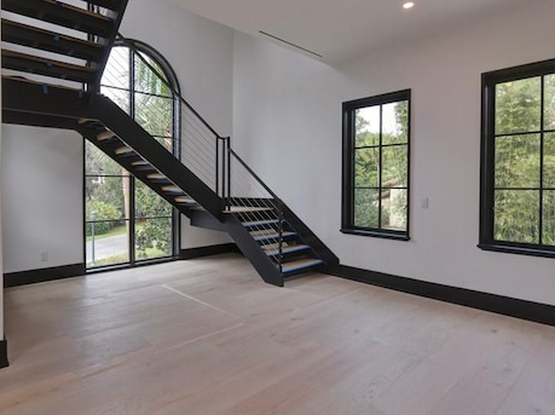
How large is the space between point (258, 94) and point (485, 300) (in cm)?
447

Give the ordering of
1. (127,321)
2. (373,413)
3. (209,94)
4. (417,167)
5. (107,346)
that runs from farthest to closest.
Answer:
(209,94) > (417,167) > (127,321) > (107,346) > (373,413)

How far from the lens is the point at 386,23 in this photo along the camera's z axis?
371 cm

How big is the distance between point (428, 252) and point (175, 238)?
3.91m

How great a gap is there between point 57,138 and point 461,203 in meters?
4.98

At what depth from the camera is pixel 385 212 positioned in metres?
4.63

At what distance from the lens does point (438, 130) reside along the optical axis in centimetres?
404

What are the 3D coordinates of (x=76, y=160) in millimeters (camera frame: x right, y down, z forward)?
(-2731, -646, 4920)

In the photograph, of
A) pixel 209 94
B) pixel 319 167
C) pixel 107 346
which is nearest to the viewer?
pixel 107 346

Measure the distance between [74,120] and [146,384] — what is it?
10.2 feet

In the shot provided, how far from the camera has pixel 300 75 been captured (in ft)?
17.9

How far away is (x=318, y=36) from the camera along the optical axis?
13.1 ft

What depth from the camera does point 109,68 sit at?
5.25 metres

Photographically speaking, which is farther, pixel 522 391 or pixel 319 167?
pixel 319 167

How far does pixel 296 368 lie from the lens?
8.48 ft

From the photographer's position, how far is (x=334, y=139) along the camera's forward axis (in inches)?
197

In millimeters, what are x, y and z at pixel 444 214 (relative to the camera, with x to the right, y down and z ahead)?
(1807, 72, 4045)

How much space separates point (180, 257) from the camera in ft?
20.2

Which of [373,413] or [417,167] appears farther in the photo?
[417,167]

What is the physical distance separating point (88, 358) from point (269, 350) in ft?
4.27

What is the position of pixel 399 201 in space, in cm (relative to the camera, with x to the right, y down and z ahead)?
(147, -8, 447)

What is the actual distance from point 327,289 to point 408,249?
1.05 meters

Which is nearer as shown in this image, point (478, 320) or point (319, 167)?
point (478, 320)
